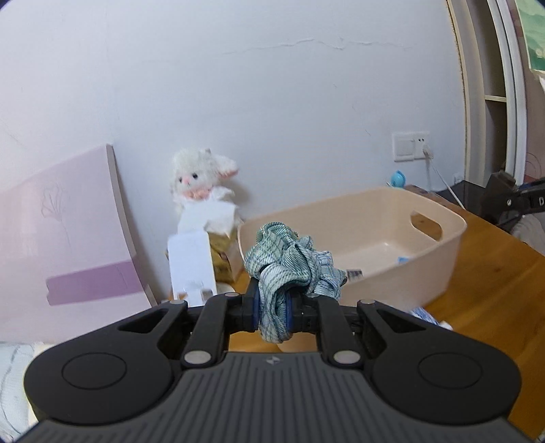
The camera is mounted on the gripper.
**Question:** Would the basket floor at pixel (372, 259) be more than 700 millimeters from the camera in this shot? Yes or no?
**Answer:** no

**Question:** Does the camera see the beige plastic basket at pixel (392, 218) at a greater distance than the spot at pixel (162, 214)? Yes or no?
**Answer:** no

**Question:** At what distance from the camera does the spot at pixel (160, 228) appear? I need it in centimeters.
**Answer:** 64.2 centimeters

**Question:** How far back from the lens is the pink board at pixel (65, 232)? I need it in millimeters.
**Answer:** 503 millimeters

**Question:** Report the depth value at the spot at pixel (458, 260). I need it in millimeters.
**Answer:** 373 millimeters

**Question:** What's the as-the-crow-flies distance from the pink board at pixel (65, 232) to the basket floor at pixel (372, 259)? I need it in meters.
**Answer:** 0.728 meters

